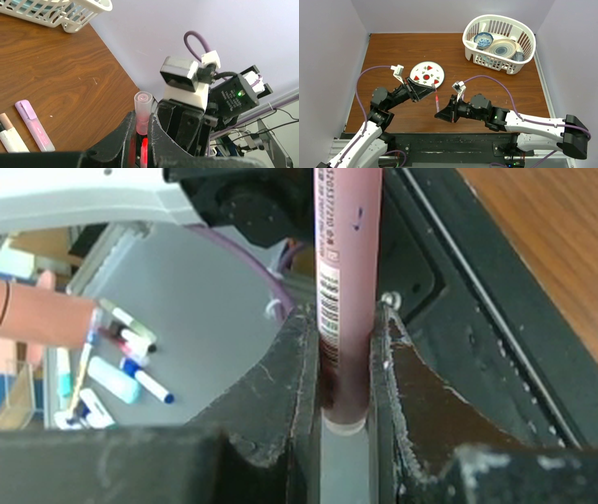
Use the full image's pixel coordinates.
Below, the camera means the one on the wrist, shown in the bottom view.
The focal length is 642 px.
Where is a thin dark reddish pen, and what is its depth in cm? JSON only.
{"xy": [348, 186], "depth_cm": 10.3}
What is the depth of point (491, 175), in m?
0.399
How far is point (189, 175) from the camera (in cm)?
35.6
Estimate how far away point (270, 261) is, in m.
0.541
